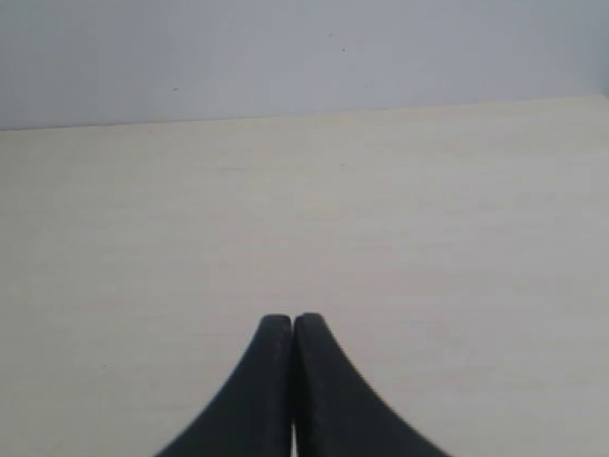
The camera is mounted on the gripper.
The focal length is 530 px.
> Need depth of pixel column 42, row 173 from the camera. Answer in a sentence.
Pixel column 42, row 173 lies at roughly 54.2 cm from the camera.
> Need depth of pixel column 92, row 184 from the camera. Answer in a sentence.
Pixel column 92, row 184 lies at roughly 52.3 cm from the camera.
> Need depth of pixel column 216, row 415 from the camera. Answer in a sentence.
Pixel column 216, row 415 lies at roughly 7.9 cm from the camera.
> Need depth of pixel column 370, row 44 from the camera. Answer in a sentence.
Pixel column 370, row 44 lies at roughly 63.1 cm from the camera.
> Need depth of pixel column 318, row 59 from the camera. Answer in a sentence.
Pixel column 318, row 59 lies at roughly 63.6 cm from the camera.
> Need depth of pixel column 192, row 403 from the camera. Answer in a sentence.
Pixel column 192, row 403 lies at roughly 31.8 cm from the camera.
